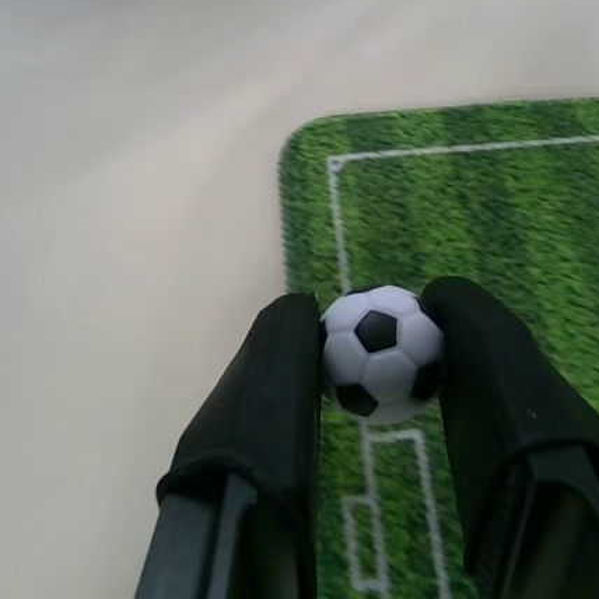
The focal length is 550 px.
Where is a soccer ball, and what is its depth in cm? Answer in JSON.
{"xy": [381, 360], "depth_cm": 8.4}
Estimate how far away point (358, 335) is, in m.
0.086
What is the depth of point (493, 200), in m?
0.136
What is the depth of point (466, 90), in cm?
15.4
